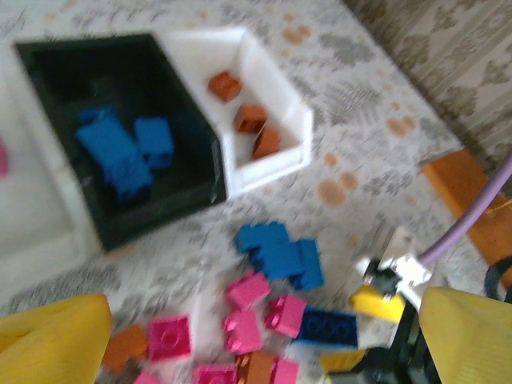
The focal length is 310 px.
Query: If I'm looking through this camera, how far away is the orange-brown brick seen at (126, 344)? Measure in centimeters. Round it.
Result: In this image, the depth of the orange-brown brick seen at (126, 344) is roughly 22cm.
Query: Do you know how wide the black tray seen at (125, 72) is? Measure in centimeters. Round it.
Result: The black tray seen at (125, 72) measures 12cm across.
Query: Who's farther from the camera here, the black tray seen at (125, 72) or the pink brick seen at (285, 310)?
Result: Looking at the black tray seen at (125, 72) and the pink brick seen at (285, 310), the one further back is the black tray.
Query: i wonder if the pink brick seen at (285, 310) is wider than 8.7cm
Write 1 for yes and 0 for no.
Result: 0
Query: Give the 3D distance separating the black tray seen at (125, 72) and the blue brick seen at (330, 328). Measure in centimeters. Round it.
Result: A straight line from the black tray seen at (125, 72) to the blue brick seen at (330, 328) would be 33cm long.
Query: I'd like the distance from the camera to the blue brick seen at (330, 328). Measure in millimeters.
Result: From where the picture was taken, the blue brick seen at (330, 328) is about 296mm away.
